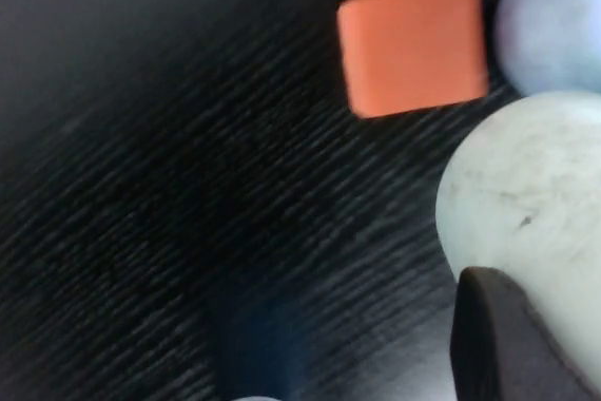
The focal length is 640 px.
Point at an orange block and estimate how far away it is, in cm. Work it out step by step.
Pixel: (414, 52)
Endpoints: (342, 59), (483, 39)
Span in pixels = √((483 − 342)² + (59 − 39)²) = 142 px
Physical span ≈ 4.7 cm
Depth = focal length × physical span / span in pixels = 640 × 4.7 / 142 = 21.2 cm
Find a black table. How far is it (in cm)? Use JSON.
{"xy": [121, 159], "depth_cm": 26.4}
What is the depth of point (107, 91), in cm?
26.1
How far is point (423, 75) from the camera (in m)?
0.217
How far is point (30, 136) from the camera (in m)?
0.263
